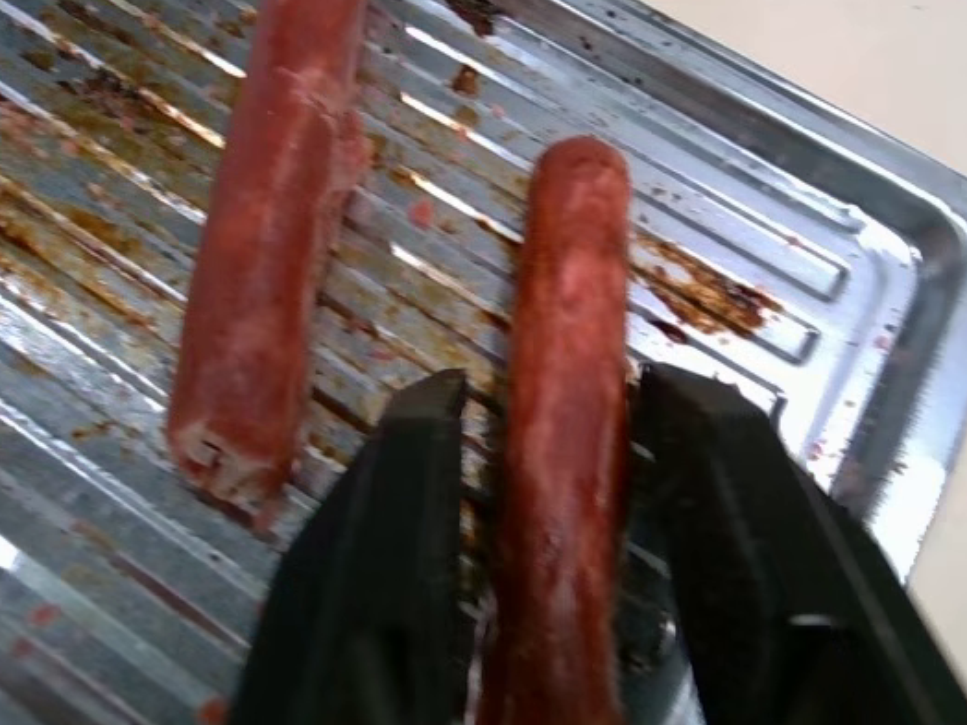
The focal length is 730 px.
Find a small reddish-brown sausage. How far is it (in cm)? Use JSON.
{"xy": [547, 716], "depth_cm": 7.9}
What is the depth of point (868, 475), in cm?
10.2
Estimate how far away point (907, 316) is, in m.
0.116
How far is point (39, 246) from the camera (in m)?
0.105
